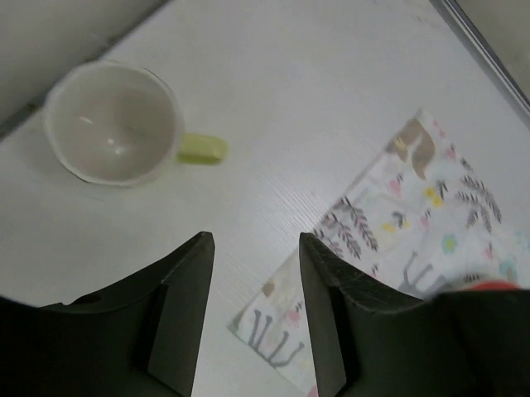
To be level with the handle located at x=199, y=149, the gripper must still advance 94 millimeters.
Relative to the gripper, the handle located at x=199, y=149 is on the left.
